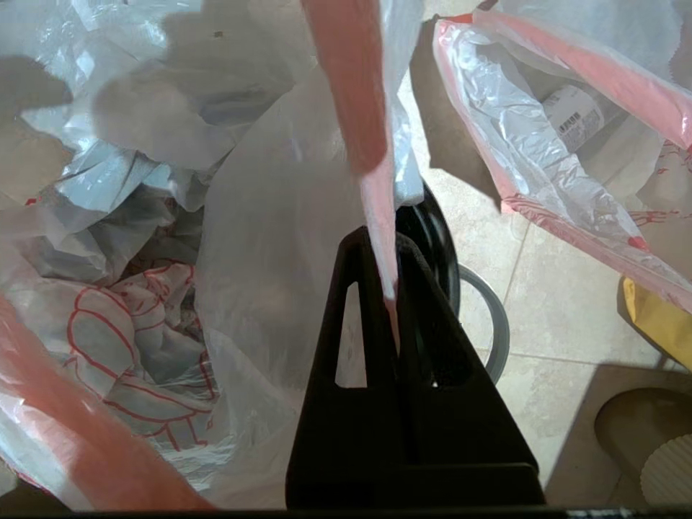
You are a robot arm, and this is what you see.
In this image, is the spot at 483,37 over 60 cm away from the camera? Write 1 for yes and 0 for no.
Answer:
0
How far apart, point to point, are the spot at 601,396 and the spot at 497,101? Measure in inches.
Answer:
Estimated: 20 in.
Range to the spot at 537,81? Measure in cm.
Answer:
Approximately 49 cm.
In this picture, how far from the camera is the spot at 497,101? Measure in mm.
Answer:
Looks like 440 mm.
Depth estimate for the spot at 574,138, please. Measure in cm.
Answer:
Close to 49 cm.
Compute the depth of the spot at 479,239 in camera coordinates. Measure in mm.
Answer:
It's roughly 580 mm from the lens.
